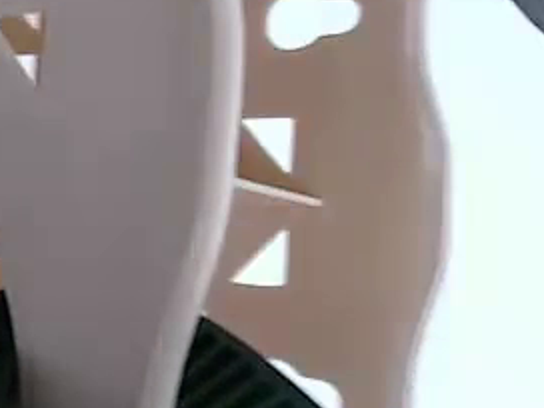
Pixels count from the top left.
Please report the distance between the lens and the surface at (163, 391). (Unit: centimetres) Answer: 10.1 cm
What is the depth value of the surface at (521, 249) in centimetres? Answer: 35.3 cm
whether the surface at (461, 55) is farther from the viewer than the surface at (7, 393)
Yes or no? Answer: yes
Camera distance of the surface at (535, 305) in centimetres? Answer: 35.5 cm
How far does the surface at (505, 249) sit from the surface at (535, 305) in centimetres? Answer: 2.4 cm
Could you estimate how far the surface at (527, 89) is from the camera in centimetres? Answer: 35.9 cm
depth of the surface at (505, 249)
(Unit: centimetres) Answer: 34.9 cm
